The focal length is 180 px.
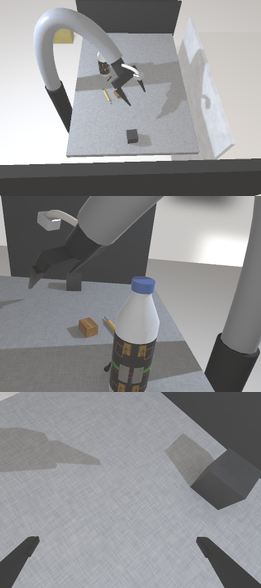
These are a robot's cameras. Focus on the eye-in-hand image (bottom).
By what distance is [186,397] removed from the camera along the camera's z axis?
51.6 cm

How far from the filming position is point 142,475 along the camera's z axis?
24.4cm

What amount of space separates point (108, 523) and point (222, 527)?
0.14 m

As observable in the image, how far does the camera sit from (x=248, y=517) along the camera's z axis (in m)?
0.25

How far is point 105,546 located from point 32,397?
250 mm

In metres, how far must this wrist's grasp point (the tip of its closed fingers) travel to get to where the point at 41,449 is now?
0.18

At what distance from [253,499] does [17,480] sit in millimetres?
317

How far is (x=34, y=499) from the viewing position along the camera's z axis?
20.5 cm

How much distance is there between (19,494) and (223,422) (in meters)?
0.50

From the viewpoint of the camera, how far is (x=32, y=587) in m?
0.17

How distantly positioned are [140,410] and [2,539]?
26.3 centimetres

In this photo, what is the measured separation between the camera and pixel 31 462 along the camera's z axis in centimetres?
22.2

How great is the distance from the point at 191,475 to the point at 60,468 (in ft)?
0.59

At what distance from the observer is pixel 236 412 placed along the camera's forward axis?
44.6 centimetres

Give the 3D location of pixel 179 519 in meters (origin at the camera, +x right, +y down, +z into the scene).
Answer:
(0.062, 0.038, 0.230)

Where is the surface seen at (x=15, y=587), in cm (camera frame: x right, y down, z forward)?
(-11.7, 10.0, 16.9)

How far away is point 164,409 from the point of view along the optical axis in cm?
29.7

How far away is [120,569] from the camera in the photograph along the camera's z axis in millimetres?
195

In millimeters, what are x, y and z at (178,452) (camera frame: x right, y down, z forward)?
(70, -56, 269)
